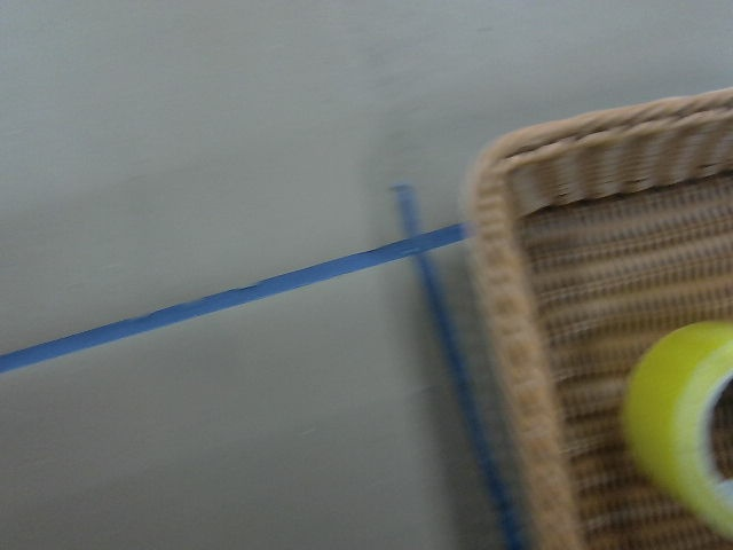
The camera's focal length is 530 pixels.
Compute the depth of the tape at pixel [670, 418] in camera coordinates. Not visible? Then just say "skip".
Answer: Approximately 25.8cm
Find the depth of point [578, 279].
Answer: Approximately 29.1cm
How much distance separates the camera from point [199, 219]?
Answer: Approximately 30.0cm
